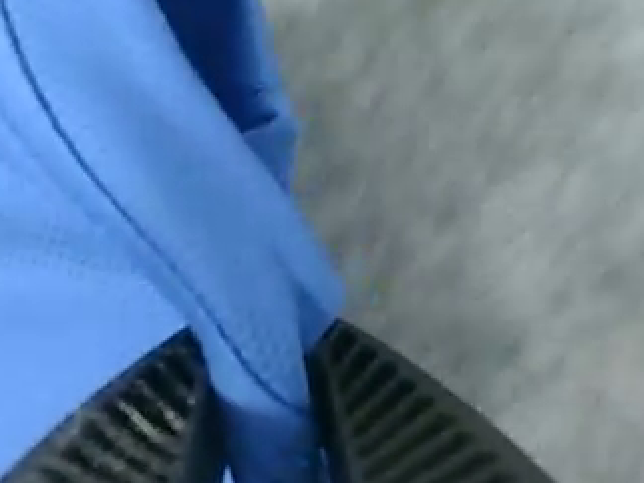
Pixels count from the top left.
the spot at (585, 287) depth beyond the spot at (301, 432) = 3.3 cm.
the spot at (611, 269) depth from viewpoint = 15.7 cm.
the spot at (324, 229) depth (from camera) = 16.7 cm.
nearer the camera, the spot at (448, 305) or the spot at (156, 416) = The spot at (156, 416).
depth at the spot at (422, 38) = 15.5 cm.
